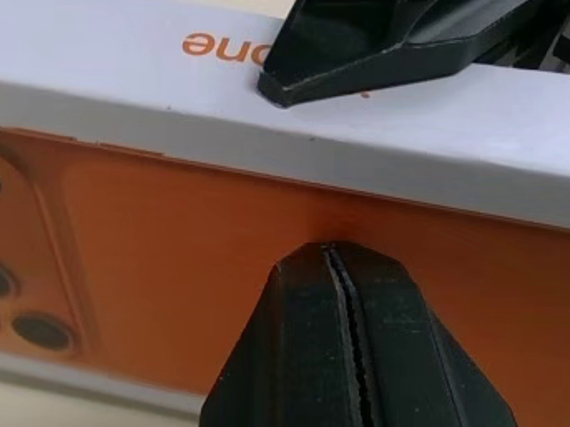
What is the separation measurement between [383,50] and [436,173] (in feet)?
0.06

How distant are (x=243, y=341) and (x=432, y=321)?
0.070 feet

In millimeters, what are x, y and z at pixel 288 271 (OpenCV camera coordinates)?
(0, 8, 85)

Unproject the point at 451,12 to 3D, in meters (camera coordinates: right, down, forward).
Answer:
(0.025, -0.031, 0.100)

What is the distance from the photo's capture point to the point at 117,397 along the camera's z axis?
0.541 ft

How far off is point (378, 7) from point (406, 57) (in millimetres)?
11

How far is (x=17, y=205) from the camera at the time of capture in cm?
11.6

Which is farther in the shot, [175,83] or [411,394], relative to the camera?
[175,83]

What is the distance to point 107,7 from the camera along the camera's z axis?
111mm

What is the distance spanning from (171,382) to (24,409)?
43 mm

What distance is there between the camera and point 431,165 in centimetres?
9.2

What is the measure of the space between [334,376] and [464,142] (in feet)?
0.14

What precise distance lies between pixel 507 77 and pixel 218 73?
4.5cm

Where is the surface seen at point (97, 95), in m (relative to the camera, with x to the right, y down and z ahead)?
(-0.028, -0.018, 0.096)

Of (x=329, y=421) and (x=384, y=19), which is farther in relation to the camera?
(x=384, y=19)

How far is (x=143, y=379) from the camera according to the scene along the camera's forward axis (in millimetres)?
150

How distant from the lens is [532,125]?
9.6cm

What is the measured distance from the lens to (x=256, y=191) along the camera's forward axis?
102 millimetres

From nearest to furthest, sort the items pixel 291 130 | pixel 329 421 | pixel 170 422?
pixel 329 421 → pixel 291 130 → pixel 170 422

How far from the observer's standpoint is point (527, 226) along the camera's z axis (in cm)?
9.6

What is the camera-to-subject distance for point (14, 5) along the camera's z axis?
11.0 cm

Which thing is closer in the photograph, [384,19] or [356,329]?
[356,329]

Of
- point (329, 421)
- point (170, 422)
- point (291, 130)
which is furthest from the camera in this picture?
point (170, 422)
